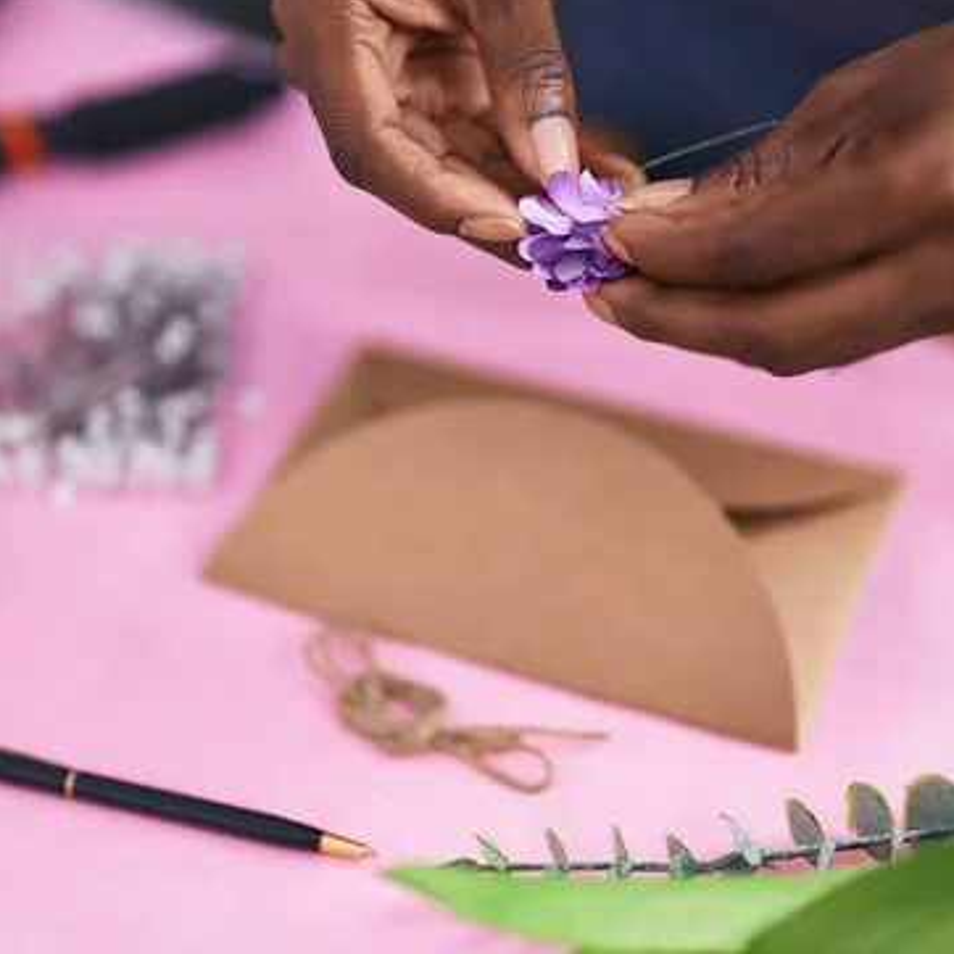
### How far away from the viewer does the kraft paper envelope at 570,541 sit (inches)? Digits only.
27.4

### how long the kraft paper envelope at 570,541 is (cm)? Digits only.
16.6

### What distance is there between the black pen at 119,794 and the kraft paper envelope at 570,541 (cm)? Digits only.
13.9

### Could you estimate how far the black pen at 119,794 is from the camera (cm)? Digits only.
65.8

